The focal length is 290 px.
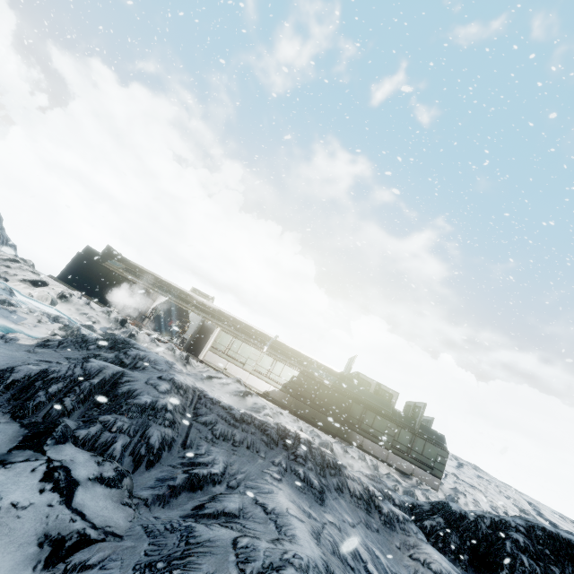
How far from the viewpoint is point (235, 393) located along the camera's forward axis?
16656mm

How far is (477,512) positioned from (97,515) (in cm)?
1070

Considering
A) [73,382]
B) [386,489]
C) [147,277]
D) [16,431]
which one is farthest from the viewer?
[147,277]

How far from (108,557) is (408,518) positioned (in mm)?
6563

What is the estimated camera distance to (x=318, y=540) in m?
3.94

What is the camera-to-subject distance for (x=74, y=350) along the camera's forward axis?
671cm

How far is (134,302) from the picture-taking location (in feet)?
75.2

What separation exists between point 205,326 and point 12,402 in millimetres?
18587

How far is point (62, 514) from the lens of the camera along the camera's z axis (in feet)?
9.25

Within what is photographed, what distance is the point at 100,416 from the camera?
167 inches

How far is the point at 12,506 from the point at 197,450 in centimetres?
241

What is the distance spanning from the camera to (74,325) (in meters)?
12.0

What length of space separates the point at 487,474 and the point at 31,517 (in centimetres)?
5512

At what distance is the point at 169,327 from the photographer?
32.6 metres

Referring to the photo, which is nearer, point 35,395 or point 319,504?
point 35,395

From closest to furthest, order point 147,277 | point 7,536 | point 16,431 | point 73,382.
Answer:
point 7,536, point 16,431, point 73,382, point 147,277

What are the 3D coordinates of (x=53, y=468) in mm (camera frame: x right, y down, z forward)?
(-2614, 2032, 3211)

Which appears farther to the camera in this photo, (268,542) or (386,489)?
(386,489)

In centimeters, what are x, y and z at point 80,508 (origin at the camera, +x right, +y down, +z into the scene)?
(-216, 230, 299)

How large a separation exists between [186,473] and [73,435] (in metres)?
1.59

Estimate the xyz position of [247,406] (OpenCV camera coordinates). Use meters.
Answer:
(-2.13, 6.55, 15.70)

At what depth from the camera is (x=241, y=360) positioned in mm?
21375

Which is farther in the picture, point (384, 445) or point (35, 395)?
point (384, 445)
